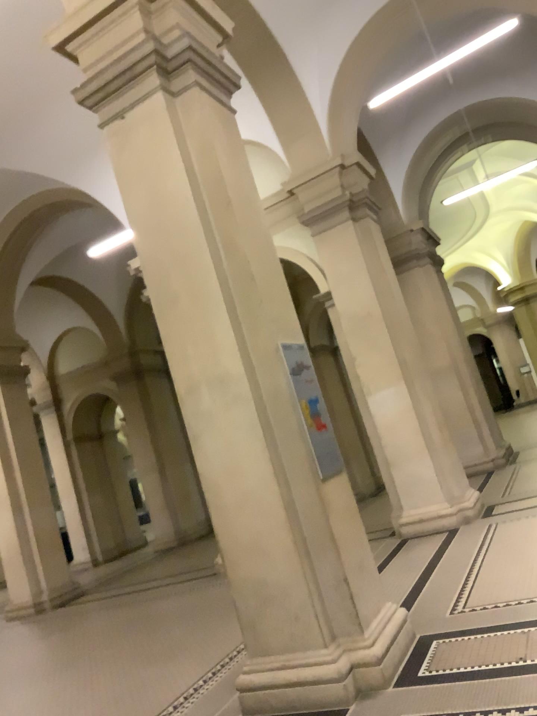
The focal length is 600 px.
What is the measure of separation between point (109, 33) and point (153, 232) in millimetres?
1465

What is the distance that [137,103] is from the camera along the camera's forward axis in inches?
160

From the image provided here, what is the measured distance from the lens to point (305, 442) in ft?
12.2

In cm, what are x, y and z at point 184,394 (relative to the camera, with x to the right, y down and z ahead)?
(-53, 28, 388)

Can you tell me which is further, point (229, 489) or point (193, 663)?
point (193, 663)

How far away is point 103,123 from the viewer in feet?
13.8

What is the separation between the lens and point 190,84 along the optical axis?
403cm

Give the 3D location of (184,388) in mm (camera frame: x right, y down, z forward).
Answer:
(-532, 248, 3881)

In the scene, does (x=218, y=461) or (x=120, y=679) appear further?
(x=120, y=679)

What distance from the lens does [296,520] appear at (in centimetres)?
361

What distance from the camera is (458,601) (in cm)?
427

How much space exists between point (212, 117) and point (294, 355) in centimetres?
173

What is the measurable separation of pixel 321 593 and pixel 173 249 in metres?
2.32

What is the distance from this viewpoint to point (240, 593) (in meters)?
3.68

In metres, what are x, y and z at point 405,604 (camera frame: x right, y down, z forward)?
(1.04, 1.91, 4.52)

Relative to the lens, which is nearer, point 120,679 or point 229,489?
point 229,489

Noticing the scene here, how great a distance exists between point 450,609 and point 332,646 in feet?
3.73

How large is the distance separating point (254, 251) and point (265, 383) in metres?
0.89

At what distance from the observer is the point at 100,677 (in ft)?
15.2

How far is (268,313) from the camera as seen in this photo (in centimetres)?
392

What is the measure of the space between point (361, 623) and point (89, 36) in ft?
14.1
